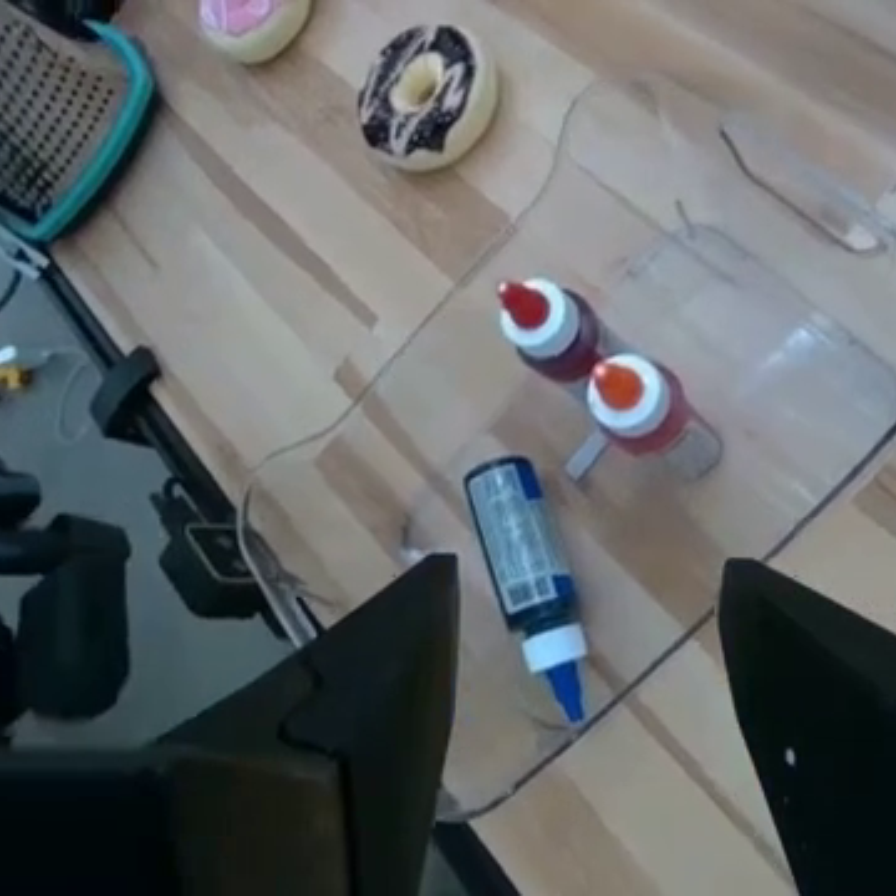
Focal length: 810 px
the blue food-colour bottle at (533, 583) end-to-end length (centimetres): 12.3
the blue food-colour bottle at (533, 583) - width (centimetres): 3.4
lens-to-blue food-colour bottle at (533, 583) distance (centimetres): 35.6
